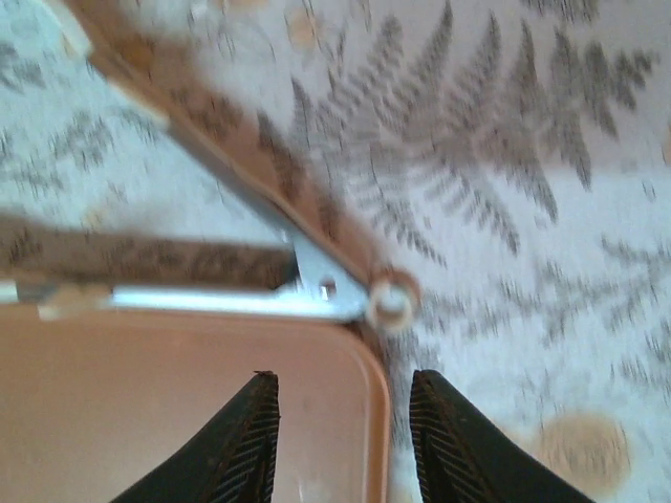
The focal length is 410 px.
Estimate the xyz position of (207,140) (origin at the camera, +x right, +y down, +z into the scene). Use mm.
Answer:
(-53, -47, 166)

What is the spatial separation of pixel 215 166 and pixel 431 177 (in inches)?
3.38

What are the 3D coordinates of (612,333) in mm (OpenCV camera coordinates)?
(112, 32, 164)

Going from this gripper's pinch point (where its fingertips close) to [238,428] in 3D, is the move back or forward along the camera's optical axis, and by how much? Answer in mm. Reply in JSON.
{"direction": "back", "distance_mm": 29}

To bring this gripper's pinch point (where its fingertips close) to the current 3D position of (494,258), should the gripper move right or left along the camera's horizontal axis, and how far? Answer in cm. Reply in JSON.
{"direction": "right", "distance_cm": 6.2}

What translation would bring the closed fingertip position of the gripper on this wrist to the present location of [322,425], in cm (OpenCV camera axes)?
(-0.8, 4.2, 8.1)

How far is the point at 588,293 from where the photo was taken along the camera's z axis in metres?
0.163

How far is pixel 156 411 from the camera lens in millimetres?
180

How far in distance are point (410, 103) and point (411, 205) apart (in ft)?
0.133

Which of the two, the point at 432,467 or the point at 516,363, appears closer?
the point at 432,467

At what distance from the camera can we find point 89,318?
0.583ft

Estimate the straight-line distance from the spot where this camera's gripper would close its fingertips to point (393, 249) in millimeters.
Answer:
82

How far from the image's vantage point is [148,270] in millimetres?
177

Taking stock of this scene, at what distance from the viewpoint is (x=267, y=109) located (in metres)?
0.166

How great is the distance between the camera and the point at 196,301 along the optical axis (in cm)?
16.0

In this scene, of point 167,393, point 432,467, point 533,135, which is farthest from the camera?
point 167,393

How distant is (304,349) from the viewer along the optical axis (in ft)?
0.562

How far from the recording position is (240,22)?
0.537ft

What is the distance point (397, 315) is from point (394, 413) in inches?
1.69

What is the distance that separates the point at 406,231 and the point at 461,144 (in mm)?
41

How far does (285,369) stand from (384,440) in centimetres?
5.1

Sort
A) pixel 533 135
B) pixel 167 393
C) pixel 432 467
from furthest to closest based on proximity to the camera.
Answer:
pixel 167 393 > pixel 533 135 > pixel 432 467

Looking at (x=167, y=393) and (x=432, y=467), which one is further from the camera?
(x=167, y=393)

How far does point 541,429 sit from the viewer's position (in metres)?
0.170

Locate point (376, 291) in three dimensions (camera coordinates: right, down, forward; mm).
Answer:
(16, 15, 169)

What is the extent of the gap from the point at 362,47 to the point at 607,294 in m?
0.139

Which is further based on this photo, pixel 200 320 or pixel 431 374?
pixel 200 320
